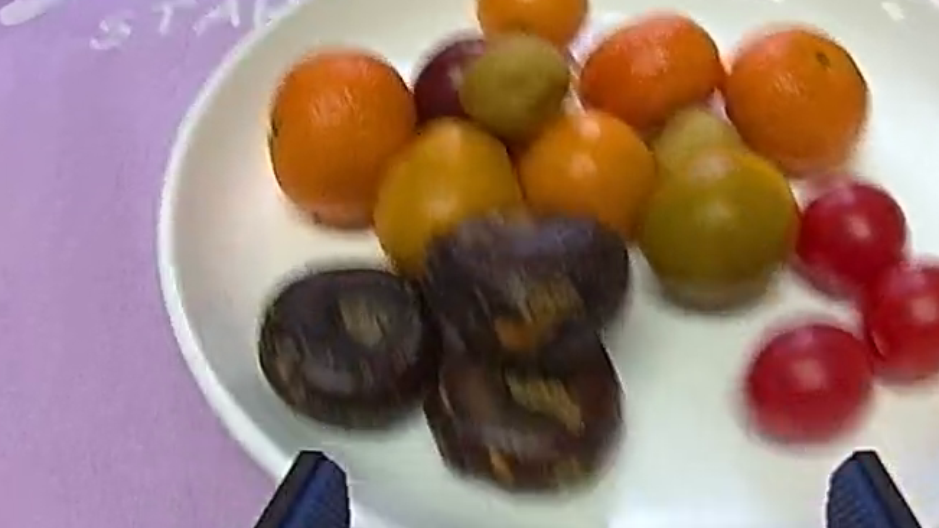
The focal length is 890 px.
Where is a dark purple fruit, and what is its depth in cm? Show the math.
Location: (346, 348)
Edge pixels: (258, 349), (437, 349)
Span in the image = 437 - 258 = 179 px
Physical span ~ 4.0 cm
Distance = focal length * physical span / span in the image = 890 * 4.0 / 179 = 19.9 cm
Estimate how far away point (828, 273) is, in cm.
21.9
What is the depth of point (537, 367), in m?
0.173
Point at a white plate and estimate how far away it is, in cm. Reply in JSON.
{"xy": [698, 518], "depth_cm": 18.9}
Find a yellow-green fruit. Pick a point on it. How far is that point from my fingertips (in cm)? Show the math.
Where the fingertips would meet: pixel (583, 478), depth ~ 13.1 cm
Yellow-green fruit: pixel (723, 218), depth ~ 20.9 cm
Ahead = object depth - fingertip depth = 20.9 - 13.1 = 7.8 cm
Right of the fingertips ~ 3.3 cm
Down from the fingertips ~ -4.2 cm
Straight-line distance = sqrt(ahead**2 + right**2 + down**2) = sqrt(7.8**2 + 3.3**2 + (-4.2)**2) = 9.5 cm
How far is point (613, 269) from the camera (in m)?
0.183
